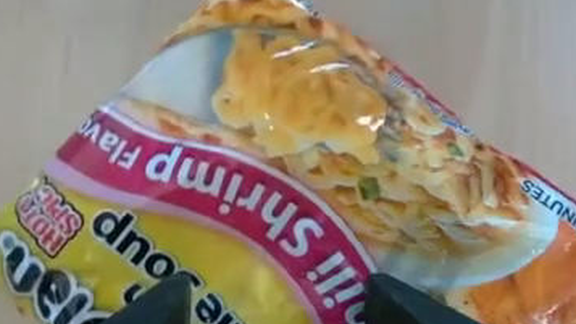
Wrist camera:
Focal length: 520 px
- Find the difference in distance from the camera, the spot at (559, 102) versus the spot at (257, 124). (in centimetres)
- Around 4.4 centimetres deeper.
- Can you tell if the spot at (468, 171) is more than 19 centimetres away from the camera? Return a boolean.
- false
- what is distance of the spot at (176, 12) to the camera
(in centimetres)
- The spot at (176, 12) sits about 16.9 centimetres away.
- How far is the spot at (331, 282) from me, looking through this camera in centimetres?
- The depth is 11.3 centimetres.
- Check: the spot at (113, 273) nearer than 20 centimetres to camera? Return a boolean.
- true
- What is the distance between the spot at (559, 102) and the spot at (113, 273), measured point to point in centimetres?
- My estimate is 13.6 centimetres.
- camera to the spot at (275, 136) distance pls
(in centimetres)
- Its depth is about 12.0 centimetres.
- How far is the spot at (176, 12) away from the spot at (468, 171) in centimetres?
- Approximately 10.3 centimetres.
